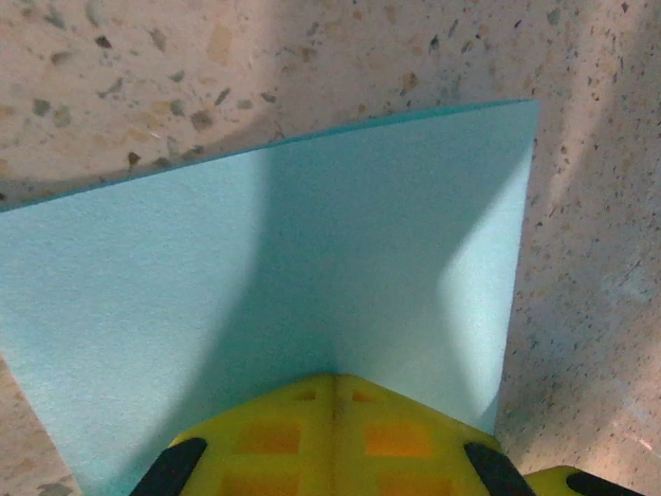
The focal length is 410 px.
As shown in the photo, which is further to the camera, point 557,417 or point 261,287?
point 557,417

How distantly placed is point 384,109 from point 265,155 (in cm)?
2.6

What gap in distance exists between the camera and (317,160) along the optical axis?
0.07m

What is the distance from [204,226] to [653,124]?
13.9 centimetres

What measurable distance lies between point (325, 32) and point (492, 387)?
0.354 feet

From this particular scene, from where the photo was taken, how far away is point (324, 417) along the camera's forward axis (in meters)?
0.07

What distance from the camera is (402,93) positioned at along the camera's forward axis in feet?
0.26

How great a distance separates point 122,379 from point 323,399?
3.5cm

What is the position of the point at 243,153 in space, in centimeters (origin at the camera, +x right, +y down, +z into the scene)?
(-1.4, -1.5, 6.5)

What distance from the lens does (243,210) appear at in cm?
6.8

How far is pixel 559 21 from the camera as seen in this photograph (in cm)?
9.4

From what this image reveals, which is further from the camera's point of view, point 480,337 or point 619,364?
point 619,364

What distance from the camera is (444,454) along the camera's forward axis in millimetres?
60

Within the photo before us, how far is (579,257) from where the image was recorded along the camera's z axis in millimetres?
129

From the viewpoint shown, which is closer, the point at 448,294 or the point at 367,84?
the point at 367,84

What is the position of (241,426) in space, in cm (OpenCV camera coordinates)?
(-1.5, 3.0, 6.8)

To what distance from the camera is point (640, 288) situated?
0.16m

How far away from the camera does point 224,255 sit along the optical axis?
69 millimetres

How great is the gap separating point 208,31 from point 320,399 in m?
0.07

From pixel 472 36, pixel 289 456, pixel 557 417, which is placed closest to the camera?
pixel 289 456

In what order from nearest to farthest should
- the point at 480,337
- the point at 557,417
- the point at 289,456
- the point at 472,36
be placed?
the point at 289,456, the point at 472,36, the point at 480,337, the point at 557,417

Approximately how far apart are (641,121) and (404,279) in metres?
0.10

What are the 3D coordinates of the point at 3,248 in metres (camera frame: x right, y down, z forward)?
(-0.044, 0.000, 0.054)
